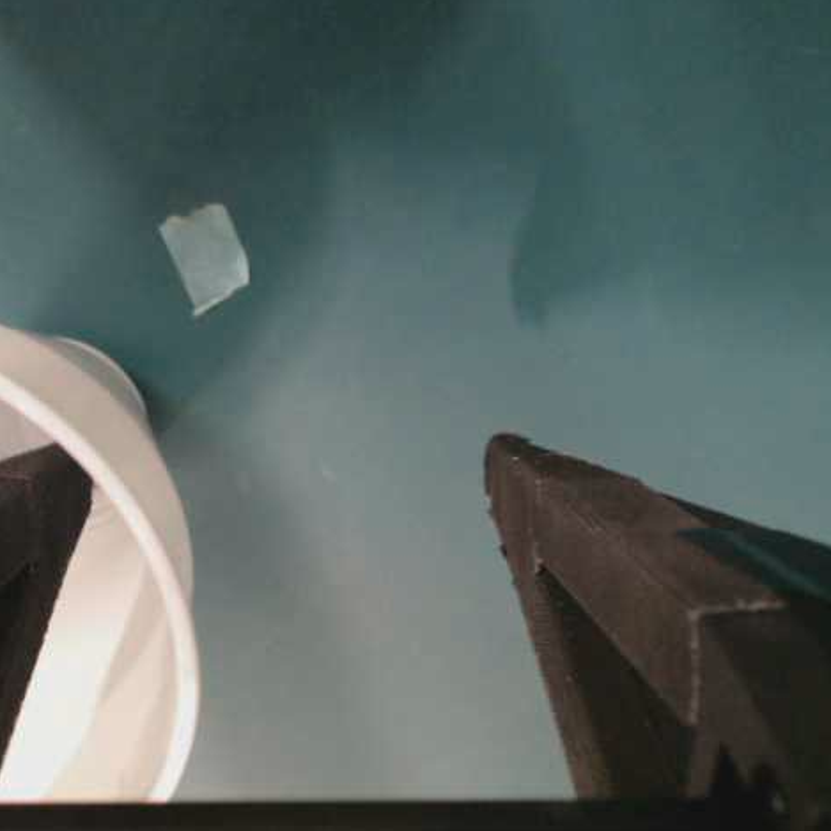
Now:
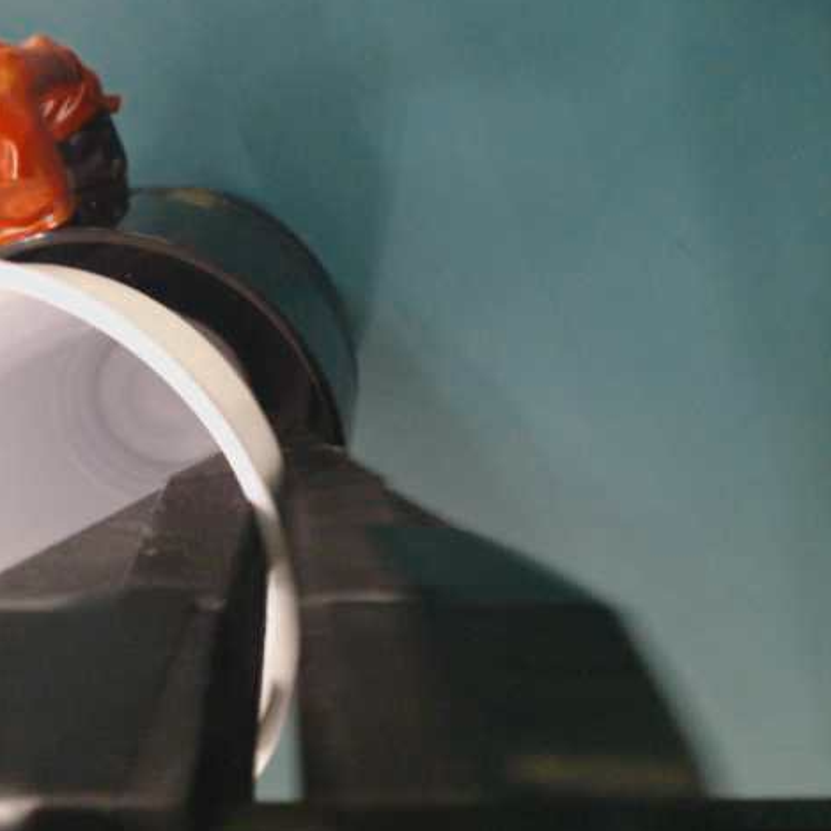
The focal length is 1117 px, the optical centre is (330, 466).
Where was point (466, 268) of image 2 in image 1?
out of view
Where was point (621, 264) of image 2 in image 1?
out of view
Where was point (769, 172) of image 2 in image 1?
out of view
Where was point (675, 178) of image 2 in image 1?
out of view
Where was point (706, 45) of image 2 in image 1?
out of view
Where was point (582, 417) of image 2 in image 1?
out of view
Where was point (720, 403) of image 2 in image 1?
out of view
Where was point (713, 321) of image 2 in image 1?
out of view
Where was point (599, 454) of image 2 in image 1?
out of view
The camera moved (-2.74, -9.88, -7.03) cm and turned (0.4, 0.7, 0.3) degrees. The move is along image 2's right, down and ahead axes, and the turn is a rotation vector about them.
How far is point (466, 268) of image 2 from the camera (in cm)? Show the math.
In image 1: out of view, so can't triangulate
Estimated depth ~ 22.0 cm
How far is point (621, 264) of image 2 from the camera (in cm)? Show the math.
In image 1: out of view, so can't triangulate
Estimated depth ~ 21.7 cm
